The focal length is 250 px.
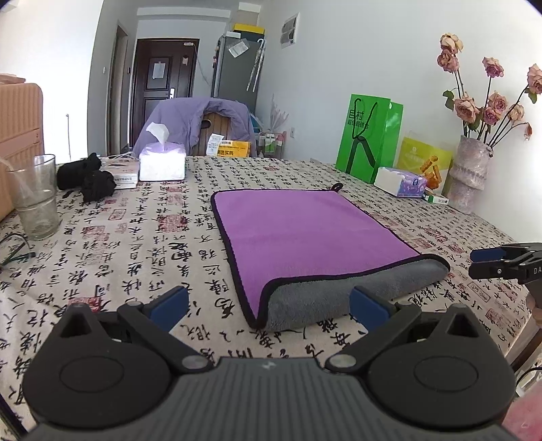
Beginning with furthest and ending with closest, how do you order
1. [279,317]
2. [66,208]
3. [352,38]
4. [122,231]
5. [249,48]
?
[249,48] → [352,38] → [66,208] → [122,231] → [279,317]

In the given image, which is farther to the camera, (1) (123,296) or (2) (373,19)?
(2) (373,19)

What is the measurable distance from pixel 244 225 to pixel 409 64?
111.4cm

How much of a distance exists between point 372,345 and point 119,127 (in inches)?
174.90

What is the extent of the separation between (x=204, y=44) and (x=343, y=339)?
5.12 metres

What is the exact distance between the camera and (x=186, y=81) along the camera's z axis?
4022mm

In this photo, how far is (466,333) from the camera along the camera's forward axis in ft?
0.21

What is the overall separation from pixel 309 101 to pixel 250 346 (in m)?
1.94

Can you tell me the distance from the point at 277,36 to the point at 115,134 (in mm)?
2861

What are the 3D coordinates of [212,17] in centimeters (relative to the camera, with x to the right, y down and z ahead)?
(-104.2, -378.4, 335.9)

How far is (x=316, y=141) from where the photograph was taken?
1.76 metres

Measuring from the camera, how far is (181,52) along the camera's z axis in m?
3.70

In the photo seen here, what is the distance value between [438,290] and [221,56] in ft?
10.77

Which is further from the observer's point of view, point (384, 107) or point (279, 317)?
point (384, 107)

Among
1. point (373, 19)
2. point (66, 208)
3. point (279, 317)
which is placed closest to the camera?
point (279, 317)

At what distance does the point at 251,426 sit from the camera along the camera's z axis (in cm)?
3.8

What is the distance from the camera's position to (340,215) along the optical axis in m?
0.46

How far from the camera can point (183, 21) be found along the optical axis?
332.9 cm

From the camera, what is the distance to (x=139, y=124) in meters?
3.99

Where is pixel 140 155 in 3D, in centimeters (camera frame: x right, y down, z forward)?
(-27.1, -14.7, 46.9)

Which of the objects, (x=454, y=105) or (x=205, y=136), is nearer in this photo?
(x=454, y=105)

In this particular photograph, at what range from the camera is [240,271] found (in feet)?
0.90

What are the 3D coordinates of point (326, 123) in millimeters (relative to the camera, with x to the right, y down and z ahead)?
(391, -700, 1617)
